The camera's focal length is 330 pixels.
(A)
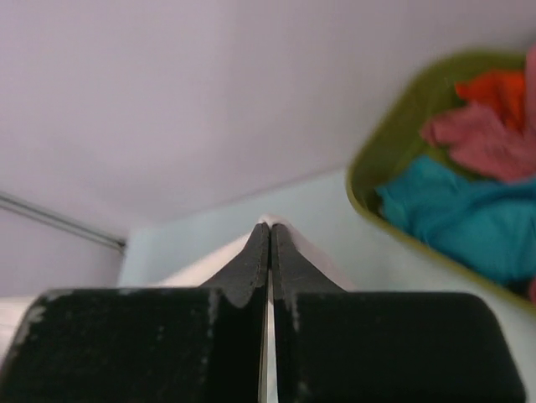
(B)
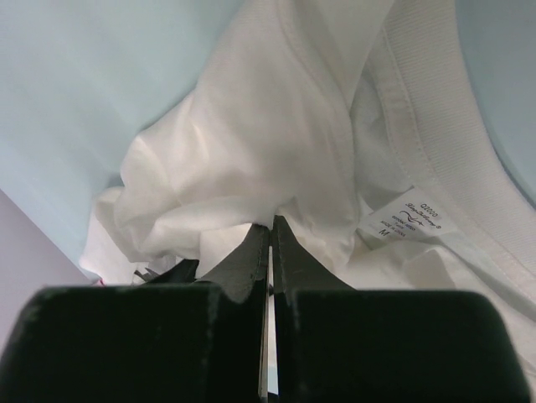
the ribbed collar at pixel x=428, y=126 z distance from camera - 4.4 inches.
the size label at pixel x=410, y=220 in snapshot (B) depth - 5.6 inches.
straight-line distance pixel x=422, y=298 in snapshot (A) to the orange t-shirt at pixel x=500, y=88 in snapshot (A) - 22.5 inches.
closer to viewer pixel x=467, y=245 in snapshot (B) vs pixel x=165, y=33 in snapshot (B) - Pixel x=467, y=245 in snapshot (B).
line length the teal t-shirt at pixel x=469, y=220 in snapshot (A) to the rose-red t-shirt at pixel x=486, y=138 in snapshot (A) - 6.6 inches.
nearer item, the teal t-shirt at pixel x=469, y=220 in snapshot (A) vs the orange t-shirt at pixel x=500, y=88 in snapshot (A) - The teal t-shirt.
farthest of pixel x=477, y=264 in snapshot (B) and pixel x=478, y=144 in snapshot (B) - Pixel x=477, y=264 in snapshot (B).
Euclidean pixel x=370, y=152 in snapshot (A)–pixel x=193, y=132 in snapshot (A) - 11.9 inches.
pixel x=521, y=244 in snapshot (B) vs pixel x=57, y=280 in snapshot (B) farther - Pixel x=57, y=280 in snapshot (B).
